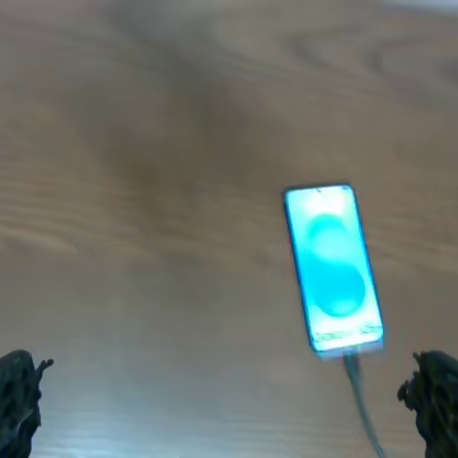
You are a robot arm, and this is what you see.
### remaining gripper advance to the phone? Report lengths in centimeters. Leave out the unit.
27.5

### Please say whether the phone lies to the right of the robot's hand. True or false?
True.

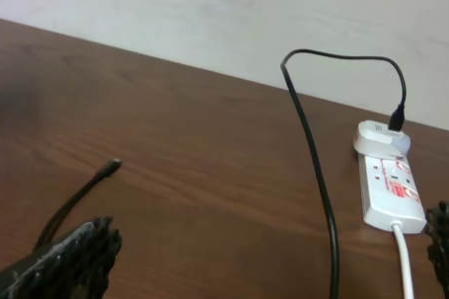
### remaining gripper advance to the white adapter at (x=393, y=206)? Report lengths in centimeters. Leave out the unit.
20.3

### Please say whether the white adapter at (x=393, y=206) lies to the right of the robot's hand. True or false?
True.

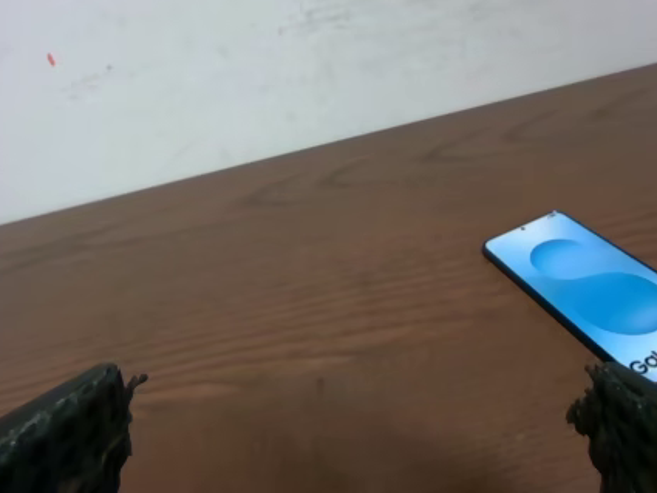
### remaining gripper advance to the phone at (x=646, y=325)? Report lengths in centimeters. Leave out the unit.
16.2

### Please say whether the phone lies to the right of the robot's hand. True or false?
True.

